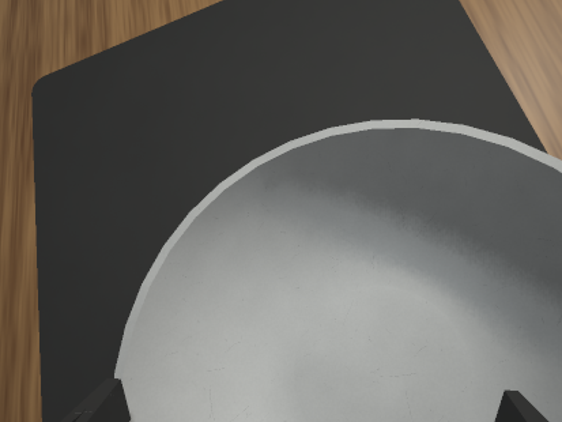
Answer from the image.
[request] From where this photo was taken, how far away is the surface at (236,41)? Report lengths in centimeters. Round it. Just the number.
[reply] 19
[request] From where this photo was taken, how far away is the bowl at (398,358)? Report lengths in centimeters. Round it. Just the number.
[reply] 11
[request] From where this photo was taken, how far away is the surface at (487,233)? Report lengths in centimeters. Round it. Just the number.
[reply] 11
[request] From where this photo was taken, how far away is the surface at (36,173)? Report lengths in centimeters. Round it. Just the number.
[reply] 20
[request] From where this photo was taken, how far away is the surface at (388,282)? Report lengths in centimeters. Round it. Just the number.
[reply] 12
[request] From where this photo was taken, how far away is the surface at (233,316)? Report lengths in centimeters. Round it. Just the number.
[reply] 12
